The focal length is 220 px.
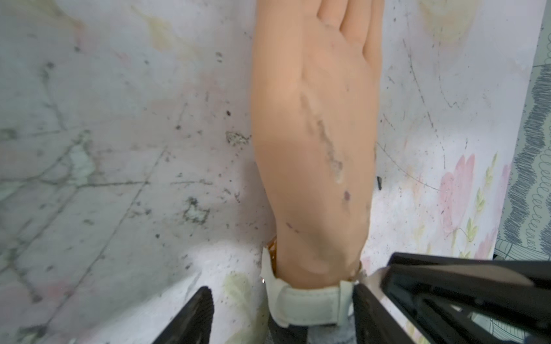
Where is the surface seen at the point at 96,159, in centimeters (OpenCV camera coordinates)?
(-6.6, -0.4, 8.3)

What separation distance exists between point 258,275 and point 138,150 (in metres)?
0.09

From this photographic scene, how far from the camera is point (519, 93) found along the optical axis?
0.35 metres

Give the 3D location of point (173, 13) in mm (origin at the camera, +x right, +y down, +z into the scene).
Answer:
(-40, -58, 88)

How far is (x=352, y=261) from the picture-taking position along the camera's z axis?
0.11 m

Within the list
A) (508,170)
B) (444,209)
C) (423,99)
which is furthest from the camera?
(508,170)

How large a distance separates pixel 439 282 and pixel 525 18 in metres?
0.45

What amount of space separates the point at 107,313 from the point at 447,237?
35.4cm

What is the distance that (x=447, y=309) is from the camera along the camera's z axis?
98 millimetres

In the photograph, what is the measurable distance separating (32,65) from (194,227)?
76 mm

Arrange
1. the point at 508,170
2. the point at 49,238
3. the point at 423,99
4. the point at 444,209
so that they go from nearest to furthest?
the point at 49,238 → the point at 423,99 → the point at 444,209 → the point at 508,170

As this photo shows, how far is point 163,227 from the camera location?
0.322 feet

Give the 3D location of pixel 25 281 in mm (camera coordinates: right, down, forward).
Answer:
(-86, 35, 78)

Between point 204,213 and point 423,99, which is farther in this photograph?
point 423,99

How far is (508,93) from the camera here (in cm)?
31.9

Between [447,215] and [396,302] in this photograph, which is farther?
[447,215]

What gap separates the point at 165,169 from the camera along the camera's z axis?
0.10 metres

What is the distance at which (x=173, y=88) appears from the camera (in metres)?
0.09

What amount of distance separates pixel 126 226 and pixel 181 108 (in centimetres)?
5.1

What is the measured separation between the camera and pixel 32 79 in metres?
0.07

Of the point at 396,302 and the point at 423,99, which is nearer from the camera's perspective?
the point at 396,302

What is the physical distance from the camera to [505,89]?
0.31m

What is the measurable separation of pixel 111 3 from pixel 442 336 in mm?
175
